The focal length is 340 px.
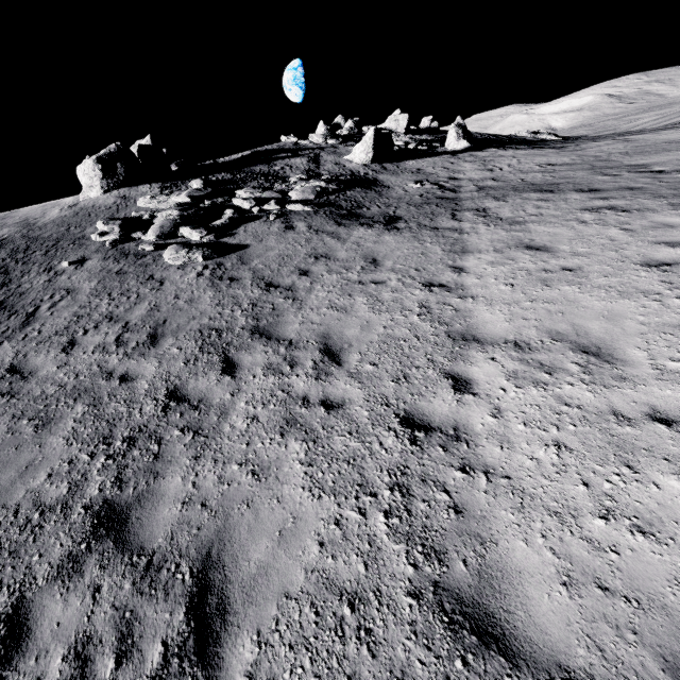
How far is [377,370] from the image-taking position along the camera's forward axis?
576 cm

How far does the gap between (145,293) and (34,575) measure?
7.24 meters

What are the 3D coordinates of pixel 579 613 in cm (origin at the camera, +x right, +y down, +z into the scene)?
(195, 223, 277)

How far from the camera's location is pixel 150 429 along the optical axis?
5.41 metres

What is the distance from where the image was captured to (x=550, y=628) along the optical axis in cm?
273

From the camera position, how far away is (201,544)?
3.81 meters

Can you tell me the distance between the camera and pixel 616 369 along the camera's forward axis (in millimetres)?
4617

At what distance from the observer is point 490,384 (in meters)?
5.02

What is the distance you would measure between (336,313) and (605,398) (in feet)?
16.1

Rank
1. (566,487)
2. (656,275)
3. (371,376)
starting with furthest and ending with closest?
(656,275)
(371,376)
(566,487)

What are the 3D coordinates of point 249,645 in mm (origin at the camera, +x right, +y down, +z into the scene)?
(-798, 2685, 2988)

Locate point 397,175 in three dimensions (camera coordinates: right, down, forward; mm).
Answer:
(3265, -9256, 19172)

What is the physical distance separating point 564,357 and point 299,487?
13.9 feet

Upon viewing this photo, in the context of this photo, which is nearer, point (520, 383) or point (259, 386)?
point (520, 383)

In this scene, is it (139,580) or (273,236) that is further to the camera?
(273,236)

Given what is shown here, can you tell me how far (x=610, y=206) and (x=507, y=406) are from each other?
8.55m

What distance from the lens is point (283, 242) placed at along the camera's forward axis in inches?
463

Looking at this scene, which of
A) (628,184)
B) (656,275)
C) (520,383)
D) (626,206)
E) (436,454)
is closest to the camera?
(436,454)

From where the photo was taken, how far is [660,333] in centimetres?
493

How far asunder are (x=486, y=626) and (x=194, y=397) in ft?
16.5

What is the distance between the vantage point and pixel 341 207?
576 inches

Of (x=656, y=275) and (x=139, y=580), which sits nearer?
(x=139, y=580)

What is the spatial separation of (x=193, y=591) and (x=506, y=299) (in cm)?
671
